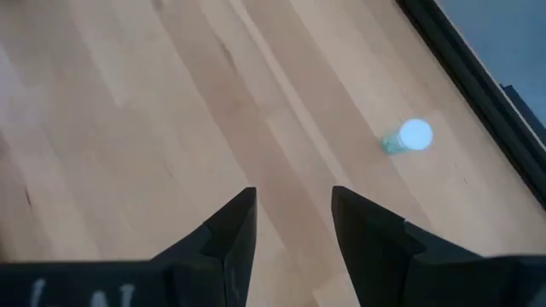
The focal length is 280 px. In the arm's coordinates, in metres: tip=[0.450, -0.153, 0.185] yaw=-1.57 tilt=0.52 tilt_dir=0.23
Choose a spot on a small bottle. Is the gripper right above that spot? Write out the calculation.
Small bottle: at (412, 137)
Spot straight below the gripper: (307, 195)
Gap right in the picture ≈ 0.089 m
Gap up in the picture ≈ 0.048 m
Picture right, in the arm's axes = (cos(yaw), sin(yaw)) = (cos(-1.57), sin(-1.57)) = (0.001, -1.000)
Picture up, in the arm's axes = (-sin(yaw), cos(yaw)) = (1.000, 0.001)
Move = gap right · picture right + gap up · picture up = 0.089 · (0.001, -1.000) + 0.048 · (1.000, 0.001) = (0.048, -0.089) m
Target = tip + move = (0.450, -0.153) + (0.048, -0.089) = (0.498, -0.242) m
Distance to move = √(0.048² + (-0.089)²) = 0.101 m
Lined up (within 0.02 m)? 0.101 ≥ 0.02, so no
